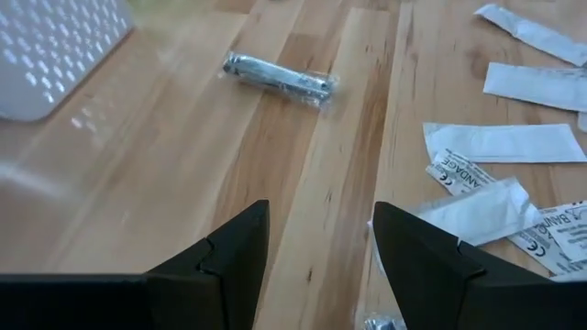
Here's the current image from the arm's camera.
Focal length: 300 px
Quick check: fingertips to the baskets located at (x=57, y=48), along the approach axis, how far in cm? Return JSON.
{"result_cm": 11.6}
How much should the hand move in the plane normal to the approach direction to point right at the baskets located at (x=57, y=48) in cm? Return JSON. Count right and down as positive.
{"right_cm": -17.0, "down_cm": -6.3}
